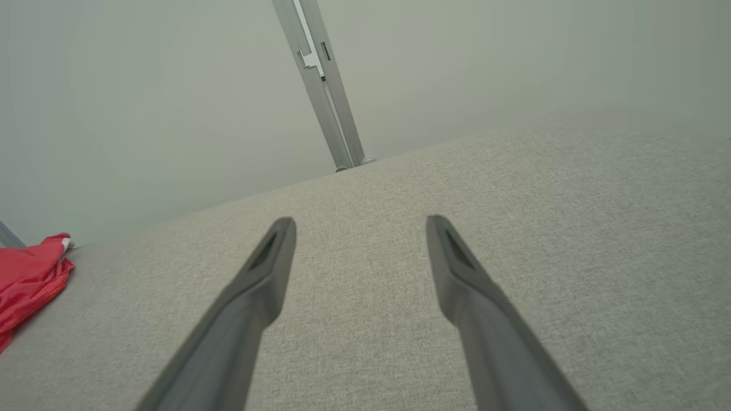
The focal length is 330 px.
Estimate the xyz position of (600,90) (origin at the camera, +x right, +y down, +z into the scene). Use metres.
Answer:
(0.485, -0.238, 0.689)

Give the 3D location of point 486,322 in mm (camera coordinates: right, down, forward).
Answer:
(26, 25, 72)

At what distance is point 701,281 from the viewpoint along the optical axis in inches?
8.09

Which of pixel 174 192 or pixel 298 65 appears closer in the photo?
pixel 298 65

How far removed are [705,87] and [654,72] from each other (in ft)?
0.403

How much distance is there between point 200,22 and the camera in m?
0.606

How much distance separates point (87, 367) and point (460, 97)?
2.370 ft

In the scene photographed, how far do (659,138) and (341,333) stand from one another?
367mm

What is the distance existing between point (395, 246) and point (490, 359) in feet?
0.755

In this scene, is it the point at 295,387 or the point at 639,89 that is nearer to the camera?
the point at 295,387

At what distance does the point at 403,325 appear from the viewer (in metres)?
0.232

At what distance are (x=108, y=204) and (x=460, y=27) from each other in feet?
3.075

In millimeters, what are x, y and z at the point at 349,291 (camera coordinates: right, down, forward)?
(-13, 69, 268)

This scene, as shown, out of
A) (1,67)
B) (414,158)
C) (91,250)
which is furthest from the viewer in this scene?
(1,67)

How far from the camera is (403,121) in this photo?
2.400ft

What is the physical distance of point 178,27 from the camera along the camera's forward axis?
0.608 metres

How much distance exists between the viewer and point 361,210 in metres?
0.358

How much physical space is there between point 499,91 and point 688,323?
597 mm

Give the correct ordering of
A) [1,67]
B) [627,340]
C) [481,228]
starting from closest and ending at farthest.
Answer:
[627,340] → [481,228] → [1,67]

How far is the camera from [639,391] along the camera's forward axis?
0.560ft

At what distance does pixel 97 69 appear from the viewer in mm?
641

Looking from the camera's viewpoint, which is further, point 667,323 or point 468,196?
point 468,196

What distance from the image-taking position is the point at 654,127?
359 mm
